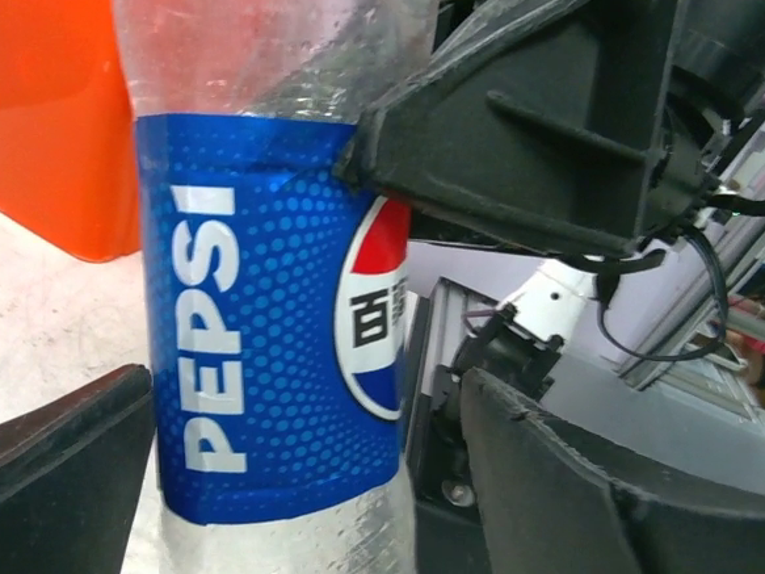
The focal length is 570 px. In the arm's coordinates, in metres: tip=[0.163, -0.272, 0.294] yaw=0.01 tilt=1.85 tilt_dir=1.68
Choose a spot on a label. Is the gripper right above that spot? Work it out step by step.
Label: pixel (274, 247)
Going straight down, the gripper lands at: (304, 377)
Offset right in the picture ≈ -0.019 m
Offset up in the picture ≈ -0.025 m (measured parallel to the ground, though from here the point appears above the landing spot)
Picture right, in the arm's axes = (cos(yaw), sin(yaw)) = (cos(0.01), sin(0.01)) = (1.000, 0.010)
Picture up, in the arm's axes = (-sin(yaw), cos(yaw)) = (-0.010, 1.000)
Move = offset right × picture right + offset up × picture up = -0.019 × (1.000, 0.010) + (-0.025) × (-0.010, 1.000) = (-0.019, -0.025) m
Target = tip + move = (0.163, -0.272) + (-0.019, -0.025) = (0.144, -0.297) m
Distance to move = √((-0.019)² + (-0.025)²) = 0.031 m
Lined up (within 0.02 m)? 0.031 ≥ 0.02, so no
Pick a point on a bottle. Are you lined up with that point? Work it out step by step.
Bottle: pixel (259, 68)
Going straight down, the gripper lands at: (304, 377)
Offset right in the picture ≈ -0.031 m
Offset up in the picture ≈ -0.012 m (measured parallel to the ground, though from here the point appears above the landing spot)
Picture right, in the arm's axes = (cos(yaw), sin(yaw)) = (cos(0.01), sin(0.01)) = (1.000, 0.010)
Picture up, in the arm's axes = (-sin(yaw), cos(yaw)) = (-0.010, 1.000)
Move = offset right × picture right + offset up × picture up = -0.031 × (1.000, 0.010) + (-0.012) × (-0.010, 1.000) = (-0.031, -0.012) m
Target = tip + move = (0.163, -0.272) + (-0.031, -0.012) = (0.132, -0.284) m
Distance to move = √((-0.031)² + (-0.012)²) = 0.033 m
Lined up (within 0.02 m)? 0.033 ≥ 0.02, so no
